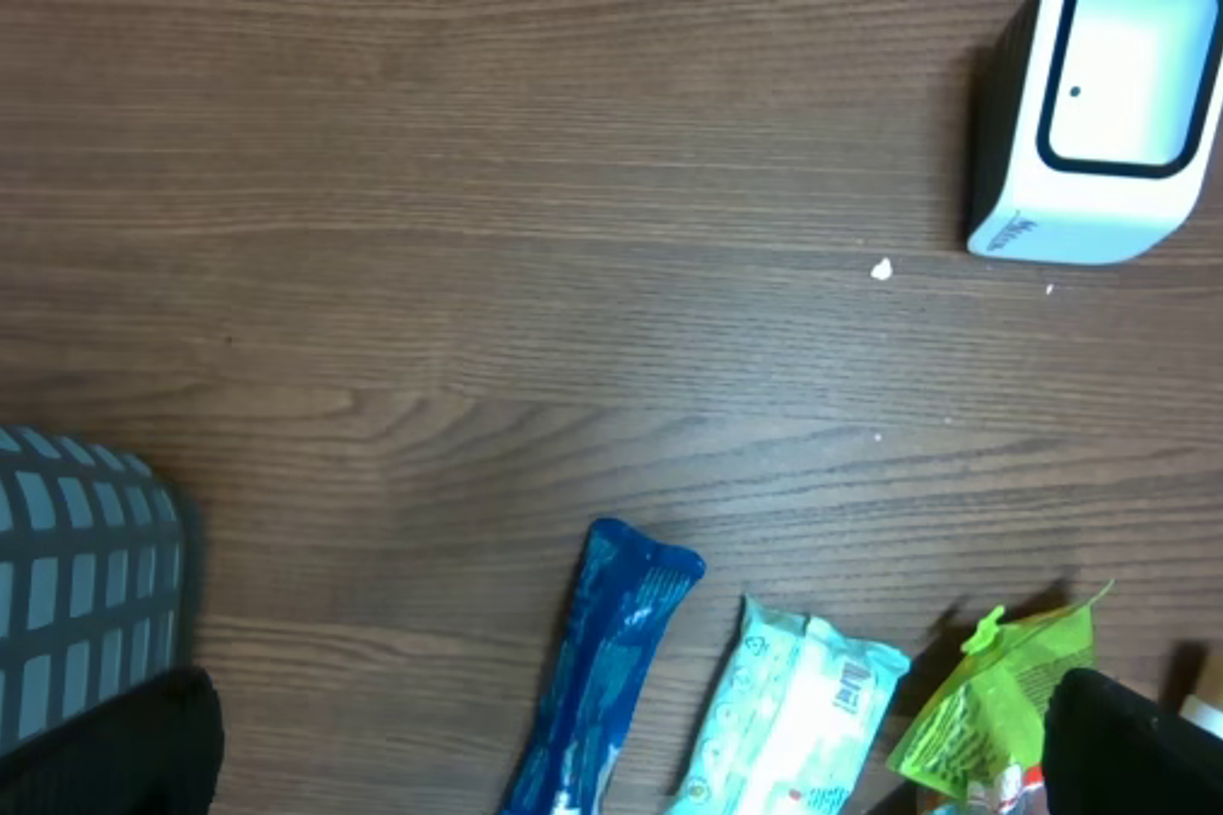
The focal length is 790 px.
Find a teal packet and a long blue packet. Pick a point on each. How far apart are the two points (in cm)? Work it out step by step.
Teal packet: at (806, 683), depth: about 37.3 cm
Long blue packet: at (642, 575), depth: about 37.7 cm
Offset in the image plane: about 9.4 cm
Depth offset = 37.7 - 37.3 = 0.4 cm
Distance = sqrt(offset in the image plane^2 + depth offset^2) = sqrt(9.4^2 + 0.4^2) = 9.4 cm
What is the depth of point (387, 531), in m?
0.413
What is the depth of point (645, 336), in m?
0.417
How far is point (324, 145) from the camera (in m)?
0.427
